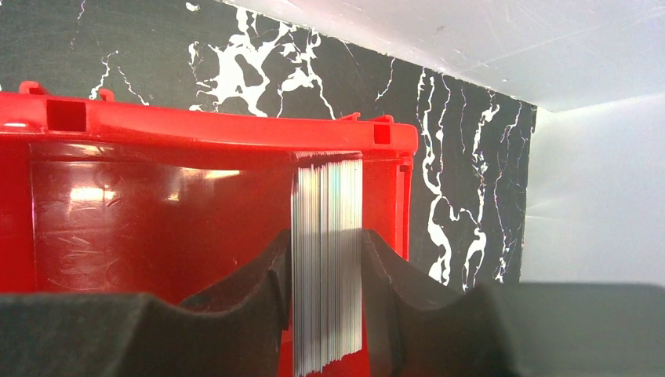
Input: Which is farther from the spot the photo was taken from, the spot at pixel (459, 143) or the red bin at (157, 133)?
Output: The spot at pixel (459, 143).
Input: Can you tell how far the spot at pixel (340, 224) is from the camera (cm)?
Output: 13.4 centimetres.
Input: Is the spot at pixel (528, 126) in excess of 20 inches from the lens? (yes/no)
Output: No.
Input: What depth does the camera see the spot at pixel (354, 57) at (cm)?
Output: 20.5 centimetres.
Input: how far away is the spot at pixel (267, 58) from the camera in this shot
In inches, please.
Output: 7.1 inches.
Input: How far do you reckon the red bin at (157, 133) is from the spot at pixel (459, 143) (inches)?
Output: 8.5 inches.
